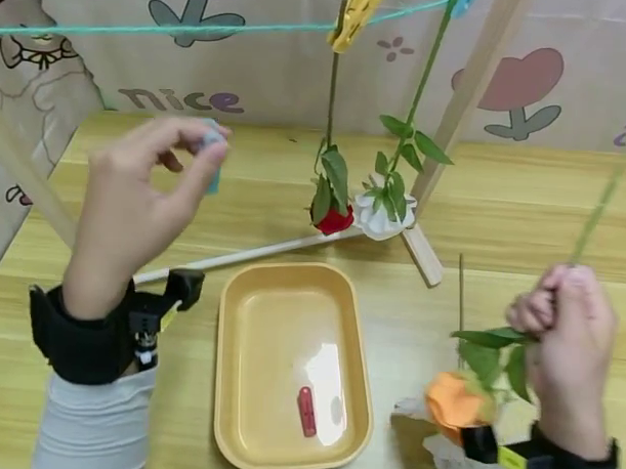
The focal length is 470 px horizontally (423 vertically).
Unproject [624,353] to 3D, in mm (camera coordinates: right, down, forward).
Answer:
(394, 165, 613)

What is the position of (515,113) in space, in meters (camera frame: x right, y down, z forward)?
(0.319, -0.211, 0.721)

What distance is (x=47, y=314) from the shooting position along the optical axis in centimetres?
29.5

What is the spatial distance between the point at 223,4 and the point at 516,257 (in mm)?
547

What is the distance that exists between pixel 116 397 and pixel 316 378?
286mm

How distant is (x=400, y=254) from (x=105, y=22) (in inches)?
20.78

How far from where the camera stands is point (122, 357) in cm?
31.3

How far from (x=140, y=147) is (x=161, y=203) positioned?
3.8 centimetres

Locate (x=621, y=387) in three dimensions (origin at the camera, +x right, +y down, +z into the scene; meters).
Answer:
(0.369, 0.201, 0.585)

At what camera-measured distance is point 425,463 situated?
55.3 centimetres

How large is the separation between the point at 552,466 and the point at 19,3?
0.763 m

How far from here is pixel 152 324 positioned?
1.027 ft

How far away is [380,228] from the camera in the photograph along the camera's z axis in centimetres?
57.4

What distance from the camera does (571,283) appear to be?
35.6cm

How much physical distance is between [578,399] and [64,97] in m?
0.791

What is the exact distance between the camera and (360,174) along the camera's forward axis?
0.870 m

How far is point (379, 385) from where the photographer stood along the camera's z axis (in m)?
0.588

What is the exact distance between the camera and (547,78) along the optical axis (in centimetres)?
64.3
